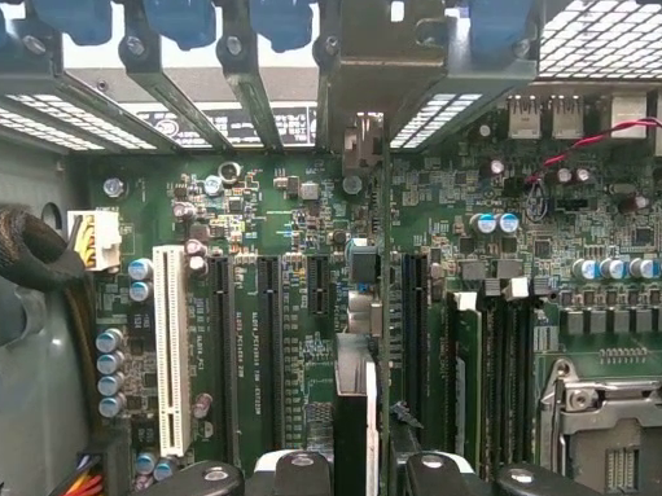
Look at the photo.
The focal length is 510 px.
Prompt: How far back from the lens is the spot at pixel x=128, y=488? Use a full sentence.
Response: Relative to the camera, the spot at pixel x=128, y=488 sits at a depth of 206 mm.

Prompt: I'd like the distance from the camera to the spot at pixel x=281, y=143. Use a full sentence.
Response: The distance between the camera and the spot at pixel x=281, y=143 comes out to 200 mm.

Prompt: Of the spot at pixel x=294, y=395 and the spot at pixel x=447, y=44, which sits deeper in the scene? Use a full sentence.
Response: Of the spot at pixel x=294, y=395 and the spot at pixel x=447, y=44, the one sitting further away is the spot at pixel x=294, y=395.

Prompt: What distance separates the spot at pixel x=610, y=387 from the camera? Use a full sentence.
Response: The depth of the spot at pixel x=610, y=387 is 221 mm.

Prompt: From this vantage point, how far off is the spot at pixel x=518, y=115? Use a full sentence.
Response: The estimated depth of the spot at pixel x=518, y=115 from the camera is 204 mm.

